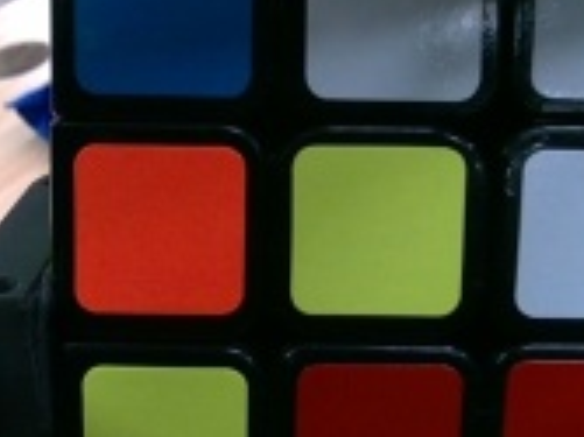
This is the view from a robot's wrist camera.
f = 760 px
- depth to the puzzle cube at (382, 225): 0.075 m.
- the spot at pixel (382, 424) distance from the puzzle cube at (382, 225): 0.021 m.
- the spot at pixel (96, 15) depth value: 0.070 m.
- the spot at pixel (92, 134) to the spot at pixel (173, 169) straight line: 0.008 m.
- distance from camera to the spot at pixel (92, 134): 0.072 m.
- the spot at pixel (89, 368) distance to camera: 0.076 m.
- est. distance the spot at pixel (89, 368) to the spot at pixel (54, 288): 0.009 m.
- measured depth of the spot at pixel (382, 424): 0.078 m.
